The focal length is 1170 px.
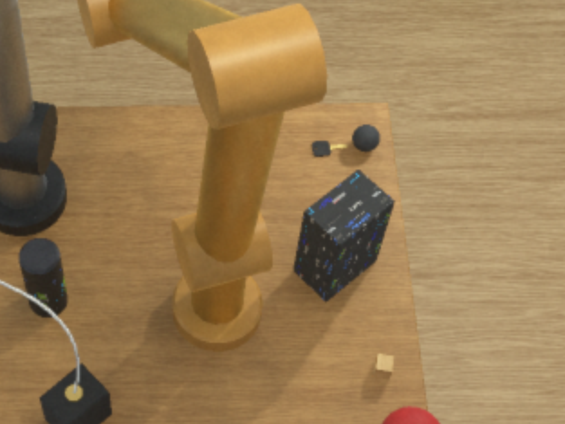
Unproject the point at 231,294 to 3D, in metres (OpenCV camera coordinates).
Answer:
(-0.063, 0.104, 1.466)

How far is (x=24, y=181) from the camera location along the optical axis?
1.539 m

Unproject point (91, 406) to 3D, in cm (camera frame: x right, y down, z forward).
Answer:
(-23.2, 23.9, 141.2)

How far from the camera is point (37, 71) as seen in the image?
2801 mm

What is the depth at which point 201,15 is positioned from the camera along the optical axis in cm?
109.6

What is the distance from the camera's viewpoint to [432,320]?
2543 mm

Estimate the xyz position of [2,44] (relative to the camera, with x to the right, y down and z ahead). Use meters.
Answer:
(-0.318, -0.192, 1.303)

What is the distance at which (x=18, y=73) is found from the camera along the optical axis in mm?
1363

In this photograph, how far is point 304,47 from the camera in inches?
39.67

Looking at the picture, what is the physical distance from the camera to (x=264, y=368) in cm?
154.2

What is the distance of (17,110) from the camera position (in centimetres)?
141.2

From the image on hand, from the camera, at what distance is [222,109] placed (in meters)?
1.002
